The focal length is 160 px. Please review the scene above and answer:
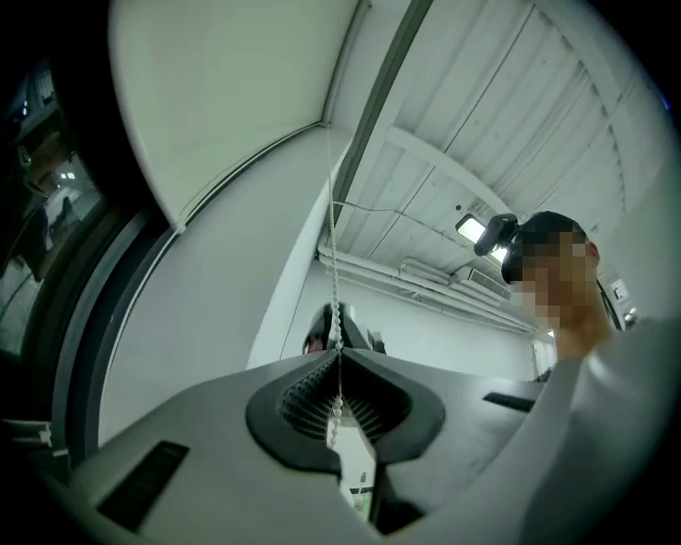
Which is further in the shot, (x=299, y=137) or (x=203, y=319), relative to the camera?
(x=299, y=137)

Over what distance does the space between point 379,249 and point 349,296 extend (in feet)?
2.250

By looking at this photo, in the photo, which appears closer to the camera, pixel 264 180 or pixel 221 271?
pixel 221 271

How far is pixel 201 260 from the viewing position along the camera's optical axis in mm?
217

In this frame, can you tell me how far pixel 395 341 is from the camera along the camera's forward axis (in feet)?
6.060

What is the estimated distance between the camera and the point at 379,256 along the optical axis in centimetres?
202.9

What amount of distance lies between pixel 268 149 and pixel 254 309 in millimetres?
515

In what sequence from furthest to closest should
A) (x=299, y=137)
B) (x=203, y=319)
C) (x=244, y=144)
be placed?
(x=299, y=137)
(x=244, y=144)
(x=203, y=319)

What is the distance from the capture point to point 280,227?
0.963ft

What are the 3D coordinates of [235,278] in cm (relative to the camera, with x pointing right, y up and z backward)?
(-16.1, -0.9, -22.1)

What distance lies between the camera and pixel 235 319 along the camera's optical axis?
0.640 feet

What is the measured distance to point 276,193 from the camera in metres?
0.340

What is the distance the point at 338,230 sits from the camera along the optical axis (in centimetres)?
162.8

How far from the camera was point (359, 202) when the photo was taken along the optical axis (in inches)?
58.92

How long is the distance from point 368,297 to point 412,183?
137.3cm

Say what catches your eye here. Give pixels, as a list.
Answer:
- blind (234, 96)
- bead chain (337, 318)

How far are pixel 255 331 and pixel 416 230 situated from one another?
1787mm

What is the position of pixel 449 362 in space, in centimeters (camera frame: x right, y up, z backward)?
(158.5, -131.1, -188.8)
